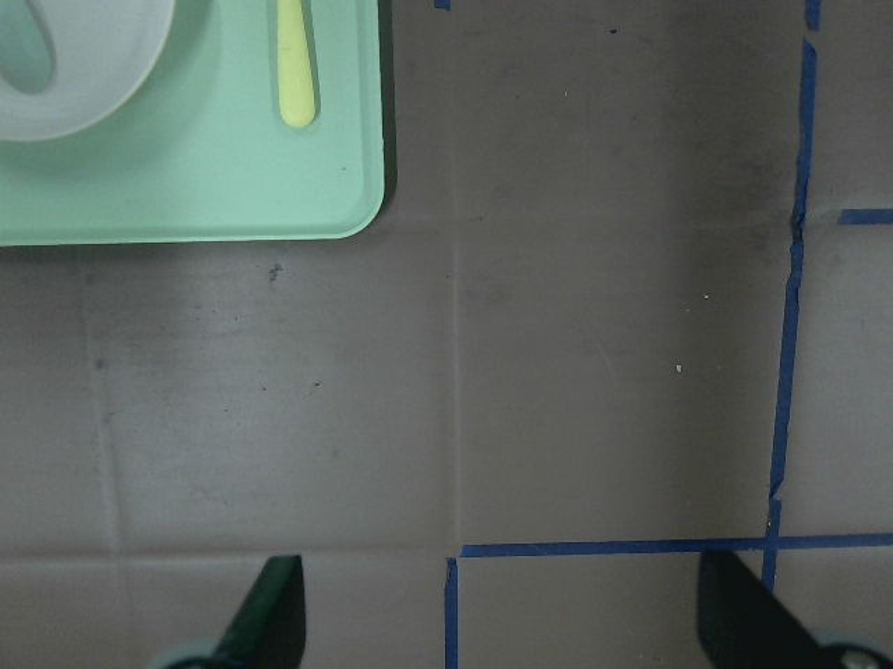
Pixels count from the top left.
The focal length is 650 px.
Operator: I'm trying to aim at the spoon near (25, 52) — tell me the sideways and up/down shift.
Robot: left: 28.0 cm / up: 21.0 cm
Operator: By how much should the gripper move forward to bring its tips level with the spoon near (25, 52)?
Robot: 26.4 cm
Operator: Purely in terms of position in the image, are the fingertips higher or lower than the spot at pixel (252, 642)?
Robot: higher
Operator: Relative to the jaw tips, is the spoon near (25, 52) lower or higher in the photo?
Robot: higher
